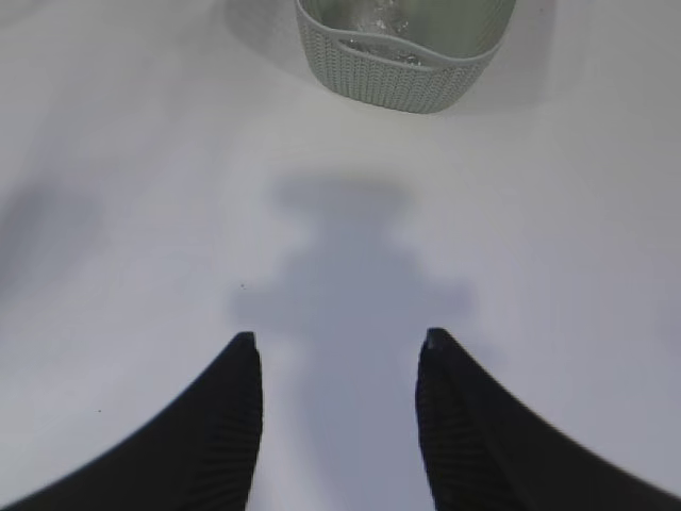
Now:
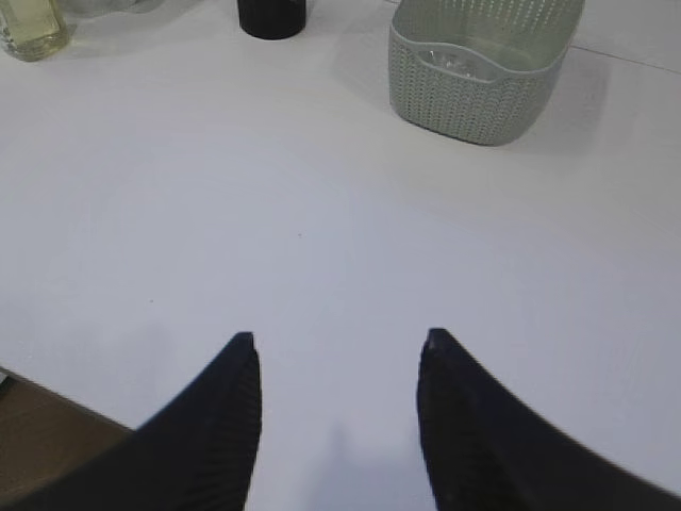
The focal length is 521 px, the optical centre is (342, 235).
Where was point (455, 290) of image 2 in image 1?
[417, 320]
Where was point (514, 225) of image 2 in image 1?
[467, 222]
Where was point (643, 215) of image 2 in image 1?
[594, 181]
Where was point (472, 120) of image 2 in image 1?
[410, 98]
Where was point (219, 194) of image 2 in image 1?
[137, 247]
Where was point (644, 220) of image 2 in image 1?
[595, 188]
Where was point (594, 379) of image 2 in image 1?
[556, 392]
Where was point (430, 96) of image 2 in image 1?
[358, 76]
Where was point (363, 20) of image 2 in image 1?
out of view
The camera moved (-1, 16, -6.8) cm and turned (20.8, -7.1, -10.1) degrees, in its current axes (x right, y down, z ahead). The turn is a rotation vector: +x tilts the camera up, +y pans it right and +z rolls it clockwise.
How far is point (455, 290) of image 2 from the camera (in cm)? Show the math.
Match in image 1: (417, 320)
Lens distortion: small
With the camera's turn undone = (417, 320) rotated by (-20.8, 7.1, 10.1) degrees = (463, 563)
Disparity in y = 563 − 290 = 273 px
Pixels from centre = 563 − 235 = 328 px
Depth = (focal length × move down − pixels from centre × move ahead) ÷ disparity = (521 × 16 − 328 × (-6.8)) ÷ 273 = (8336 − (-2230.4)) ÷ 273 = 10566.4 ÷ 273 = 38.7 cm
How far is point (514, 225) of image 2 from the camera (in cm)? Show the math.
Match in image 1: (467, 222)
Lens distortion: small
With the camera's turn undone = (467, 222) rotated by (-20.8, 7.1, 10.1) degrees = (532, 453)
Disparity in y = 453 − 225 = 228 px
Pixels from centre = 453 − 235 = 218 px
Depth = (focal length × move down − pixels from centre × move ahead) ÷ disparity = (521 × 16 − 218 × (-6.8)) ÷ 228 = (8336 − (-1482.4)) ÷ 228 = 9818.4 ÷ 228 = 43.1 cm
